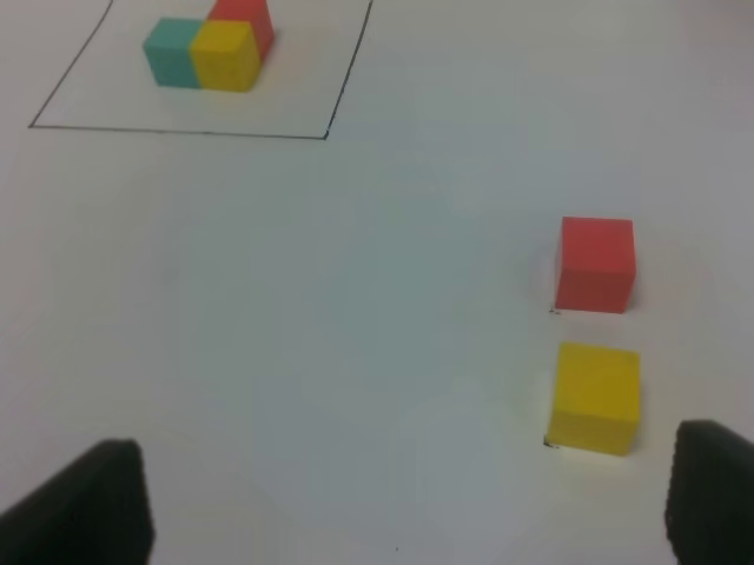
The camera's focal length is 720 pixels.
What does the red cube at pixel 595,265 measure across?
(1) 22 mm
(2) 41 mm
(2) 41 mm
Using depth, how far is the yellow cube at pixel 595,399 from the red cube at pixel 595,265?
(1) 123 mm
(2) 86 mm
(2) 86 mm
